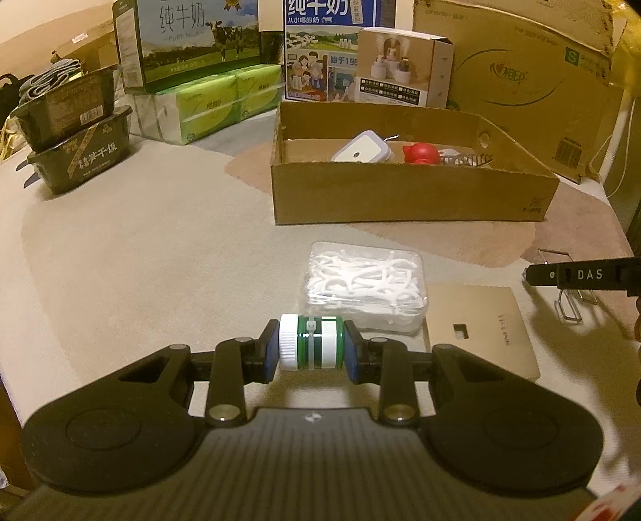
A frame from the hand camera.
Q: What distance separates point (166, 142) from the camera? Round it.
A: Point (166, 142) lies at roughly 45 cm from the camera.
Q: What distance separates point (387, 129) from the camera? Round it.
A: Point (387, 129) lies at roughly 42 cm from the camera.
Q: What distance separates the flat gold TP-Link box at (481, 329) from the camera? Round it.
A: The flat gold TP-Link box at (481, 329) lies at roughly 18 cm from the camera.
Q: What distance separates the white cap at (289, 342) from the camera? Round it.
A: The white cap at (289, 342) lies at roughly 13 cm from the camera.
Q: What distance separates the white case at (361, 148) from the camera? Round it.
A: The white case at (361, 148) lies at roughly 30 cm from the camera.
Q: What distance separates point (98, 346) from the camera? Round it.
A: Point (98, 346) lies at roughly 17 cm from the camera.
